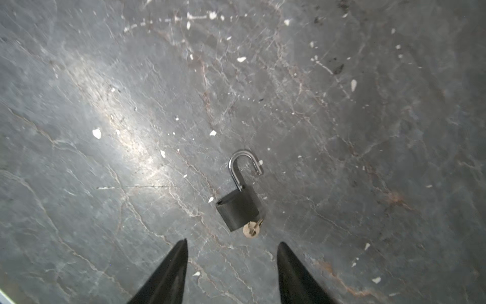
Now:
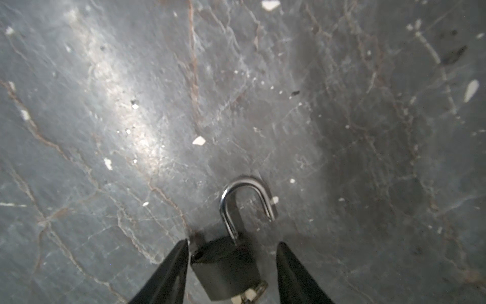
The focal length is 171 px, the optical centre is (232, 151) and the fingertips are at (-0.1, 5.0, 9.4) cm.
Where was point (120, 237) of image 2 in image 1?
[171, 200]
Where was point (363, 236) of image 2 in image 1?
[318, 179]
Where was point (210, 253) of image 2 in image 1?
[226, 199]
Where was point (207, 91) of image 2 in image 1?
[215, 105]
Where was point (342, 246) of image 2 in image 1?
[307, 187]
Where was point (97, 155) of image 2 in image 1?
[157, 150]
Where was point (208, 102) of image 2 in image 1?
[216, 111]
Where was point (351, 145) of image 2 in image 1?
[297, 123]
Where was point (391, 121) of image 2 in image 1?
[316, 107]
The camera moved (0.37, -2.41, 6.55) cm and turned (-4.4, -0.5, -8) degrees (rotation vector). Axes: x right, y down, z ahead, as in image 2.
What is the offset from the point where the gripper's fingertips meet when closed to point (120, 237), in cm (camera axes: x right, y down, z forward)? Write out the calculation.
Same point in image 1: (171, 200)
Lens distortion: small
With the camera's turn undone = (171, 200) rotated by (4.4, 0.5, 8) degrees = (168, 177)
Disparity in y = 177 - 237 = -60 px
Pixels from centre = 177 - 151 = 26 px
Depth = (focal length * move down - pixels from centre * move ahead) / disparity = (171 * (-2.41) - 26 * 6.55) / (-60) = (-412.11 - 170.3) / (-60) = -582.41 / (-60) = 9.7 cm
Right of the camera ≈ -6.3 cm
Down from the camera ≈ 4.6 cm
Offset = (right, down, depth) - fingertips = (-6.3, 4.6, 9.7) - (-0.1, 5.0, 9.4) = (-6.2, -0.4, 0.3) cm
If I closed now, would that point be between the fingertips? no
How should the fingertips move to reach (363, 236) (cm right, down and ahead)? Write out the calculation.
Same point in image 1: (318, 179)
Lens distortion: small
With the camera's turn undone = (318, 179) rotated by (4.4, 0.5, 8) degrees = (315, 177)
Disparity in y = 177 - 236 = -59 px
Pixels from centre = 177 - 151 = 26 px
Depth = (focal length * move down - pixels from centre * move ahead) / disparity = (171 * (-2.41) - 26 * 6.55) / (-59) = (-412.11 - 170.3) / (-59) = -582.41 / (-59) = 9.9 cm
Right of the camera ≈ 7.6 cm
Down from the camera ≈ 4.6 cm
Offset = (right, down, depth) - fingertips = (7.6, 4.6, 9.9) - (-0.1, 5.0, 9.4) = (7.7, -0.4, 0.5) cm
If I closed now, would that point be between the fingertips? no
